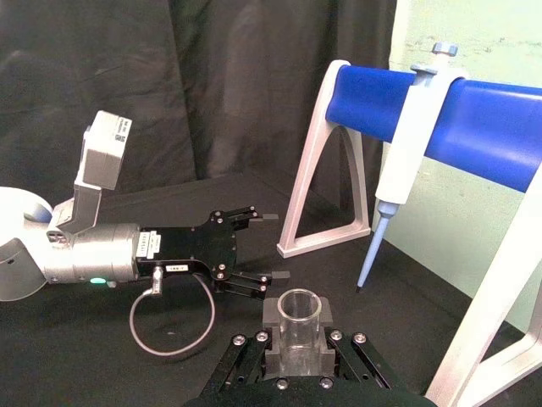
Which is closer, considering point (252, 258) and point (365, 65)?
point (252, 258)

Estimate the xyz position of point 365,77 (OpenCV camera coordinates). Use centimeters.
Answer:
(10.8, -14.3, 37.6)

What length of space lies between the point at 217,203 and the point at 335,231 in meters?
0.247

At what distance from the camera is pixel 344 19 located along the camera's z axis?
0.710 m

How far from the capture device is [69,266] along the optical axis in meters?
0.296

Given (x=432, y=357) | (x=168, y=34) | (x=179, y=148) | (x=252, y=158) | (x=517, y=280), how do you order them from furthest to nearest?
(x=252, y=158)
(x=179, y=148)
(x=168, y=34)
(x=432, y=357)
(x=517, y=280)

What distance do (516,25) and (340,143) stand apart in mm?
388

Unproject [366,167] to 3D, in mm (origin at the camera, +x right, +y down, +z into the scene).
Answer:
(241, -92, 837)

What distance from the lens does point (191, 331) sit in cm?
37.9

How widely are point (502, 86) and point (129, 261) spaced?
1.116ft

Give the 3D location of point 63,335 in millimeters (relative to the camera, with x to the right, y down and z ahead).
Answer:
(-235, 149, 375)

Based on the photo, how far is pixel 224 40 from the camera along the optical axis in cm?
66.2

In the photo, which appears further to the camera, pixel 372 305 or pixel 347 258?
pixel 347 258

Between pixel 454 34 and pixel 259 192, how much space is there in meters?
0.498

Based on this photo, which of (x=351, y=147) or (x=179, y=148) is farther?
(x=179, y=148)

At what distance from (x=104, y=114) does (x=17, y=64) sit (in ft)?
1.574

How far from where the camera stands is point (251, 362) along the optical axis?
0.126 m

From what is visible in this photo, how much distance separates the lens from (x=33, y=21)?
54.2 cm

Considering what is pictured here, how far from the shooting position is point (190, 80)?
2.207ft

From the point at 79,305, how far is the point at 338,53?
69.0cm

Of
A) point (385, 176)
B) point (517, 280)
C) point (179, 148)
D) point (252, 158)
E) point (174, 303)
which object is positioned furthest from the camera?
point (252, 158)

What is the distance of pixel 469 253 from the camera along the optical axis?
2.379 ft

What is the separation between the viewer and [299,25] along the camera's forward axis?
694mm
